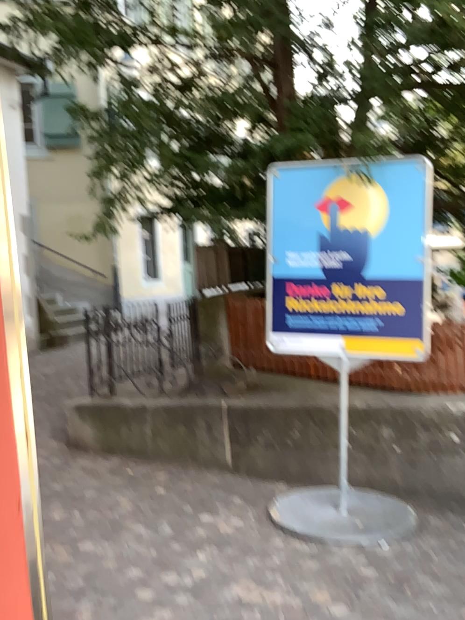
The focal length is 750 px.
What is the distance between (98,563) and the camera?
4214 mm

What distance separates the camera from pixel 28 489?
3.19ft

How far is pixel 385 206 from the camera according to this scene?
4661 millimetres

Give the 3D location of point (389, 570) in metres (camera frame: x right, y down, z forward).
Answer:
(0.84, 1.40, 4.09)

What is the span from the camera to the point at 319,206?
189 inches

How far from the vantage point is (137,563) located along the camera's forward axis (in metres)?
4.20

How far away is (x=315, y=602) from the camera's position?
145 inches

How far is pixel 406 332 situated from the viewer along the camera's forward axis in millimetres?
4703

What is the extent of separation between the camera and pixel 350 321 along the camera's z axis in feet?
15.6

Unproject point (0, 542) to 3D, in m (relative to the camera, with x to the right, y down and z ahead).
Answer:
(-0.29, 0.29, 0.94)

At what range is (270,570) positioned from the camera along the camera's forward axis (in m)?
4.10

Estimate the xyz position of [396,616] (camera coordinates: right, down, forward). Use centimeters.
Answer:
(75, 140, 351)
